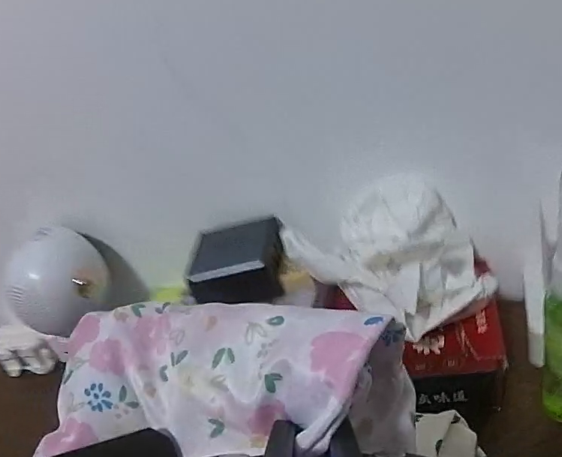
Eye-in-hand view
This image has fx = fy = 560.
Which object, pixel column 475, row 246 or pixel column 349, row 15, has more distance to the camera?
pixel column 475, row 246
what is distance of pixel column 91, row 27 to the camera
0.32 m
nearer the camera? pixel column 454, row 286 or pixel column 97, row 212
pixel column 454, row 286
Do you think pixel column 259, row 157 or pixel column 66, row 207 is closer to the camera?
pixel column 259, row 157
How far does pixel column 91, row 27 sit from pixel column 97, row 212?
0.14 m
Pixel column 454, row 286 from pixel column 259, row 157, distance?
0.14 m
